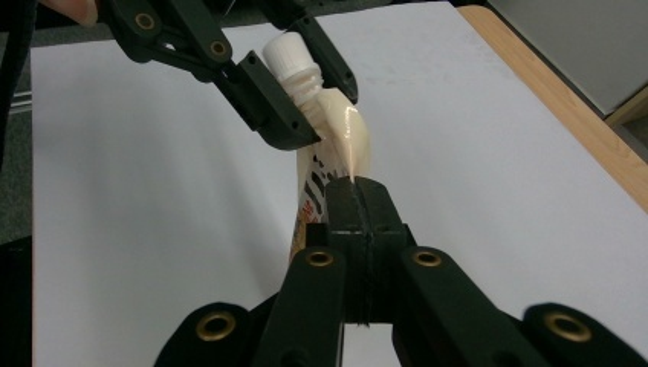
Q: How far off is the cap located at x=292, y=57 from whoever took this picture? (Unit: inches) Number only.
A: 4.1
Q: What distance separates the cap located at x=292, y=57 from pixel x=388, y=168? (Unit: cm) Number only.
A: 21.6
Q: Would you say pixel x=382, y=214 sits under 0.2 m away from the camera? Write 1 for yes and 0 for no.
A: 1
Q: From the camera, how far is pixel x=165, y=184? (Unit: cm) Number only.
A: 27.1
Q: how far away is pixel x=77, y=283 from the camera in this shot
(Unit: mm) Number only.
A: 224
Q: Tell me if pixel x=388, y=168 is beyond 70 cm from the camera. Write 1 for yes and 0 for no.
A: 0
